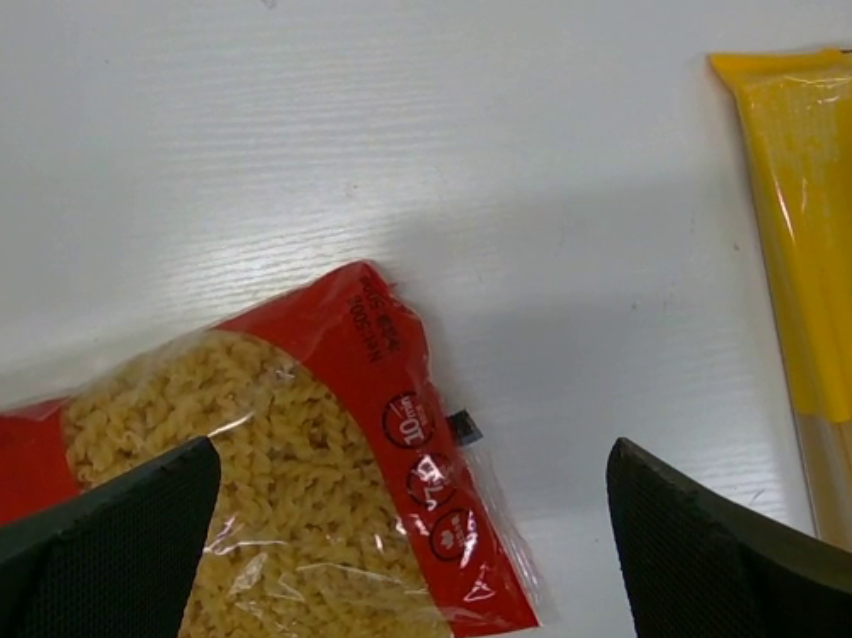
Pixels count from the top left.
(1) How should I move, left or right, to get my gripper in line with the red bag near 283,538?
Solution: left
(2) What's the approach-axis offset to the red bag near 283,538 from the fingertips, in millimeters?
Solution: 31
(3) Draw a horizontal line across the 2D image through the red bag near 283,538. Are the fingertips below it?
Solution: no
